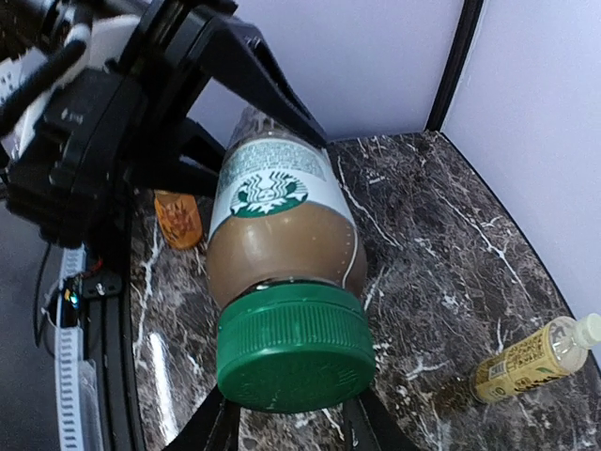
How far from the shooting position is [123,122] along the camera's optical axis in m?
0.075

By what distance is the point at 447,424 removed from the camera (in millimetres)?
329

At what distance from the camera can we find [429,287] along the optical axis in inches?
17.90

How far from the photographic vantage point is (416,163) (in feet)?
2.081

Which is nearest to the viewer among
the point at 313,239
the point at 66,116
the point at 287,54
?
the point at 66,116

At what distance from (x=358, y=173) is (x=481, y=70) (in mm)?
376

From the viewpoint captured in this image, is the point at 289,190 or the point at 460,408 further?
the point at 460,408

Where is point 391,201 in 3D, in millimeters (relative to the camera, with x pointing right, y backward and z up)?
(179, -560, 45)

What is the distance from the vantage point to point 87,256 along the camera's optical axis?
450mm

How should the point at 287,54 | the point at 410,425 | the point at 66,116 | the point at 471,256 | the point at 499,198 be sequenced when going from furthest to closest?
the point at 499,198, the point at 287,54, the point at 471,256, the point at 410,425, the point at 66,116

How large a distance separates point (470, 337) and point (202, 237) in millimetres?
438

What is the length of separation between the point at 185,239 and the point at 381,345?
31.8 centimetres

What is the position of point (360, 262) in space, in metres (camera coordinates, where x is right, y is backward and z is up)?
(0.021, -0.096, -0.011)

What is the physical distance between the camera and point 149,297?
1.392 ft

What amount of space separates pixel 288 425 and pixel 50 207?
366 millimetres

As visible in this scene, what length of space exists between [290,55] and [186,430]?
59.4 cm

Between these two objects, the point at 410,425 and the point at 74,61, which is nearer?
the point at 74,61

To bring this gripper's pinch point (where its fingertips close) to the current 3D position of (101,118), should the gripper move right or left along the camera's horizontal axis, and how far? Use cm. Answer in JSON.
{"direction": "left", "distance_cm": 4.9}

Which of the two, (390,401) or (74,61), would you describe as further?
(390,401)

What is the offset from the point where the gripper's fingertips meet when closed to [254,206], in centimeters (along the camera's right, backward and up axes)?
(-1.1, -0.2, 5.8)

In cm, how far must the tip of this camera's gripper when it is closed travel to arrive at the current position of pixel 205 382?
31.9

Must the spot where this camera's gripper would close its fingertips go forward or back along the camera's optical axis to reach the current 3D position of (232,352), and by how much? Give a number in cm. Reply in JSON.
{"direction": "back", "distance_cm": 2.6}

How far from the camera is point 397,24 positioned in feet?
1.732

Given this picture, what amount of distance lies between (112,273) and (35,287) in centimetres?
16.0

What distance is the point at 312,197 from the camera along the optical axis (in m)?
0.098

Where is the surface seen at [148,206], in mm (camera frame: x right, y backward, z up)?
(-252, -530, 36)

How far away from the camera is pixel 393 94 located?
0.666 m
